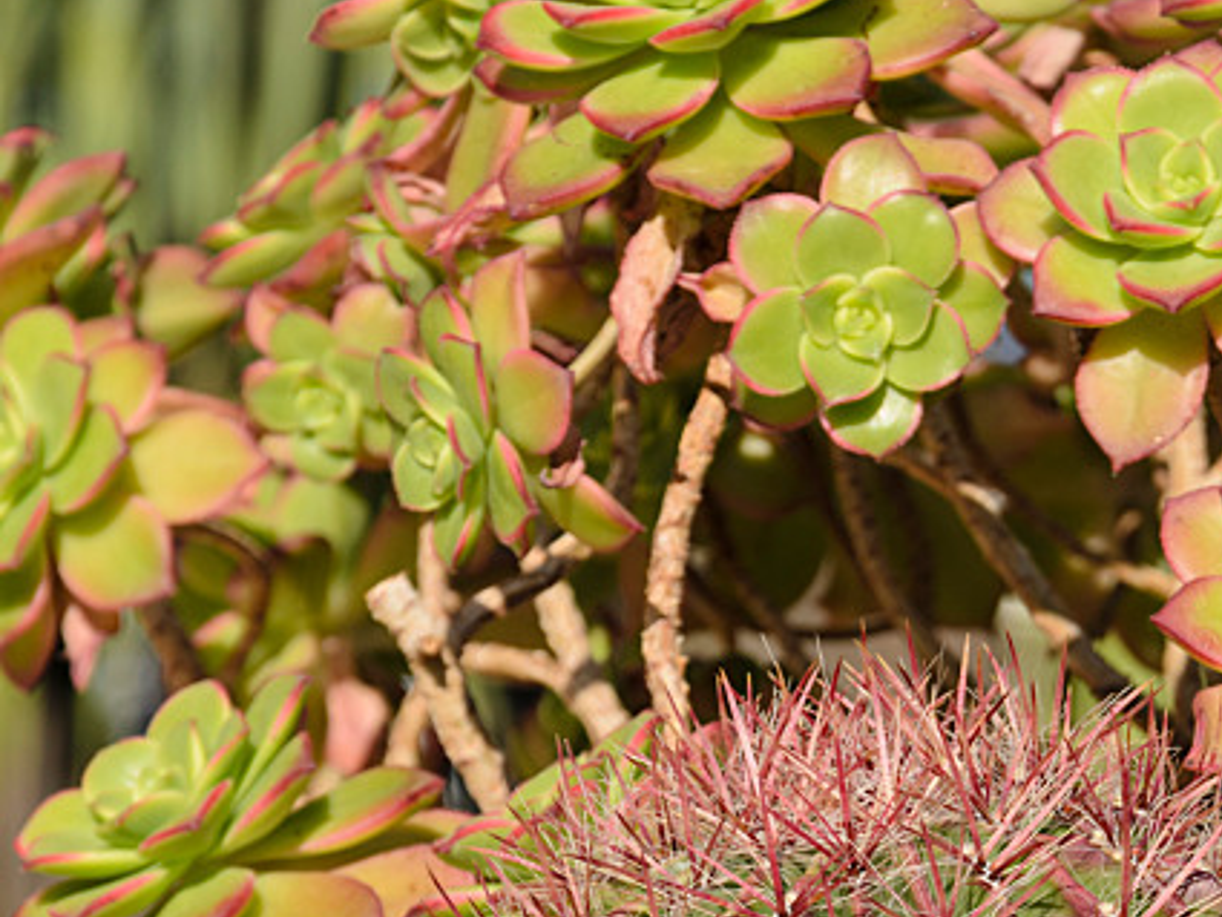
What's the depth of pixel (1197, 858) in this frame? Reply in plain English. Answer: The range from the camera to pixel (1197, 858) is 80.1 cm.
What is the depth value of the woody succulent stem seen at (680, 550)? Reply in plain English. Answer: In this image, the depth of the woody succulent stem seen at (680, 550) is roughly 95.1 cm.
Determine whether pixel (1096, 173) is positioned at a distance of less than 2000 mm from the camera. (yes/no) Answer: Yes.
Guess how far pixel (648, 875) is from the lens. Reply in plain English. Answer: Pixel (648, 875) has a depth from the camera of 80.2 cm.
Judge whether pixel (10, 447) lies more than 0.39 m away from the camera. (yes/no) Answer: Yes.
